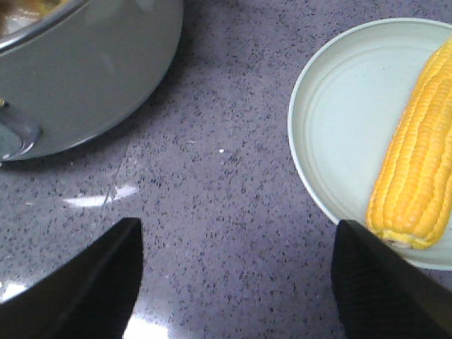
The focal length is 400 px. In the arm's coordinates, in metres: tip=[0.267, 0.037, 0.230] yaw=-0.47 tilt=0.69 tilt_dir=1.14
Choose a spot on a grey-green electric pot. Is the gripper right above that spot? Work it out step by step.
Grey-green electric pot: pixel (66, 76)
Going straight down, the gripper lands at: (244, 268)
Offset right in the image ≈ -0.100 m
Offset up in the image ≈ 0.098 m
Image right, in the arm's axes = (cos(yaw), sin(yaw)) = (cos(-0.47), sin(-0.47)) = (0.892, -0.453)
Image up, in the arm's axes = (-sin(yaw), cos(yaw)) = (0.453, 0.892)
Move = offset right × image right + offset up × image up = -0.100 × (0.892, -0.453) + 0.098 × (0.453, 0.892) = (-0.045, 0.133) m
New position = tip + move = (0.267, 0.037) + (-0.045, 0.133) = (0.222, 0.170) m
Length of the move = √((-0.045)² + 0.133²) = 0.140 m
Lined up (within 0.02 m)? 0.140 ≥ 0.02, so no
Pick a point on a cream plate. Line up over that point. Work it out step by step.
Cream plate: pixel (352, 89)
Going straight down, the gripper lands at: (244, 268)
Offset right in the image ≈ 0.086 m
Offset up in the image ≈ 0.140 m
Image right, in the arm's axes = (cos(yaw), sin(yaw)) = (cos(-0.47), sin(-0.47)) = (0.892, -0.453)
Image up, in the arm's axes = (-sin(yaw), cos(yaw)) = (0.453, 0.892)
Move = offset right × image right + offset up × image up = 0.086 × (0.892, -0.453) + 0.140 × (0.453, 0.892) = (0.140, 0.086) m
New position = tip + move = (0.267, 0.037) + (0.140, 0.086) = (0.407, 0.123) m
Length of the move = √(0.140² + 0.086²) = 0.164 m
Lined up already (within 0.02 m)? 0.164 ≥ 0.02, so no
